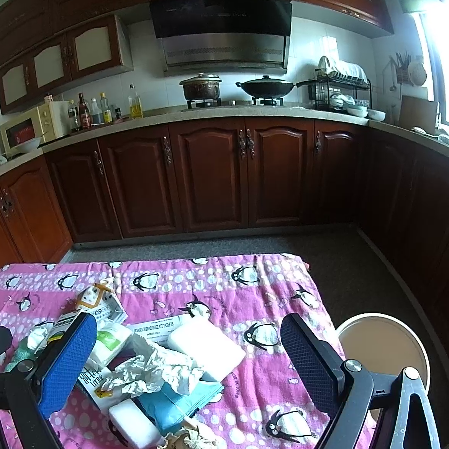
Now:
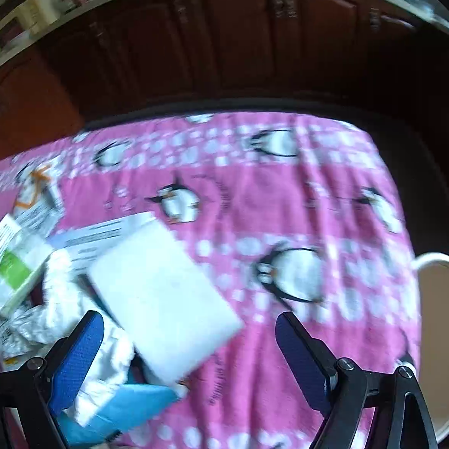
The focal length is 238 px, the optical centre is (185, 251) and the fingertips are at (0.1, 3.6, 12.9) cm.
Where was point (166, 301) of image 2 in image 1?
[212, 346]
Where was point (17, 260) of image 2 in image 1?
[109, 334]
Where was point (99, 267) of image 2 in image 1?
[175, 335]
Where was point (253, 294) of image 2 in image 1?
[245, 346]
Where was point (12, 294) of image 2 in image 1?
[110, 353]
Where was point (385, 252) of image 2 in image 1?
[311, 318]
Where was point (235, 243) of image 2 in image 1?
[232, 326]
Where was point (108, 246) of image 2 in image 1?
[168, 330]
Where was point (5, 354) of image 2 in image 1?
[101, 390]
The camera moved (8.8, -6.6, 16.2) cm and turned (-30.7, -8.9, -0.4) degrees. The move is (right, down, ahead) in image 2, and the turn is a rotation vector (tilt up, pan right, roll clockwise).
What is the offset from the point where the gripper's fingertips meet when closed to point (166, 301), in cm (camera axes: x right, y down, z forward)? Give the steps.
Same point in image 1: (212, 346)
Lens distortion: too large to triangulate
Depth by eye ≈ 12.9 cm
Right of the camera = (x - centre x) * depth / focal length = (166 - 185) * 12.9 / 238 = -1.0 cm
Down from the camera = (y - centre y) * depth / focal length = (301 - 251) * 12.9 / 238 = 2.7 cm
Offset = (right, down, depth) - fingertips = (-1.0, 2.7, 12.9) - (0.1, 3.6, 12.9) = (-1.1, -0.9, 0.0) cm
Between the fingers? yes
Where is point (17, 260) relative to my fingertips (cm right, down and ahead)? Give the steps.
Same point in image 1: (109, 334)
Lens distortion: too large to triangulate
Depth by eye ≈ 16.2 cm
Right of the camera ≈ -14.1 cm
Down from the camera ≈ 0.7 cm
Offset = (right, down, depth) - fingertips = (-14.1, 0.7, 16.2) - (0.1, 3.6, 12.9) = (-14.2, -2.9, 3.3) cm
Between the fingers? no
